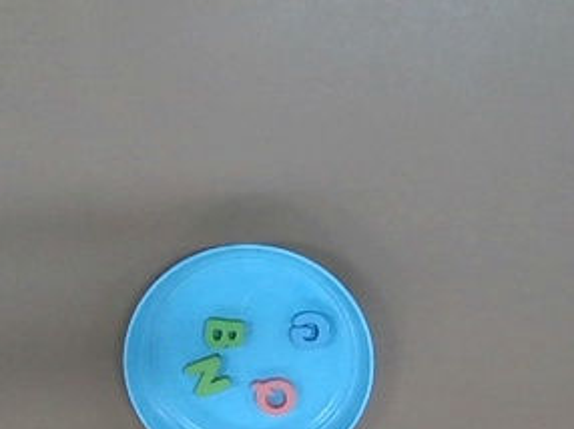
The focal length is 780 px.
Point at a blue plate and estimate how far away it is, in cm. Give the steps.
Location: (249, 343)
Edges: (125, 361), (372, 361)
Size in pixels = 372 - 125 = 247 px
Physical size ≈ 19.6 cm
Depth = focal length · physical size / size in pixels = 780 · 19.6 / 247 = 61.9 cm
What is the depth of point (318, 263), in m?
0.616
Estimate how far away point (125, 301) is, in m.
0.628
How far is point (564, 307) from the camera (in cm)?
61.7
